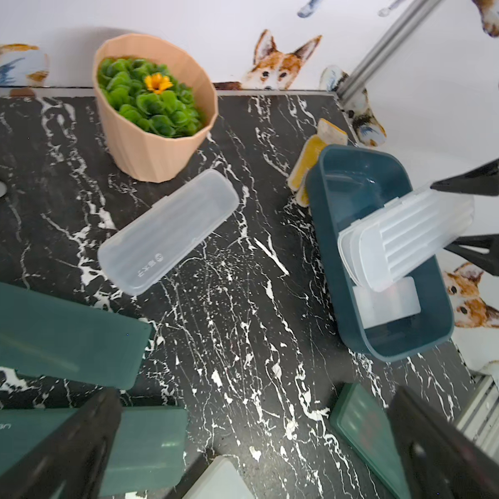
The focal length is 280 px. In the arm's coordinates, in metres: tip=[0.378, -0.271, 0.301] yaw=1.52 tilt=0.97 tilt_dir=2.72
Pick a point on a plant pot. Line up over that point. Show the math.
Plant pot: at (151, 156)
Spot straight below the gripper: (145, 380)
Error right in the picture ≈ -0.039 m (measured in the arm's xy plane; from this camera angle, the point appears right of the landing spot)
Error up in the picture ≈ 0.227 m
Picture right, in the arm's axes = (cos(yaw), sin(yaw)) = (cos(1.52), sin(1.52)) = (0.051, 0.999)
Picture up, in the arm's axes = (-sin(yaw), cos(yaw)) = (-0.999, 0.051)
Move = error right × picture right + error up × picture up = -0.039 × (0.051, 0.999) + 0.227 × (-0.999, 0.051) = (-0.229, -0.027) m
Goal = tip + move = (0.378, -0.271) + (-0.229, -0.027) = (0.149, -0.298) m
Length of the move = √((-0.229)² + (-0.027)²) = 0.231 m
Lined up before the move (within 0.02 m)? 0.231 ≥ 0.02, so no
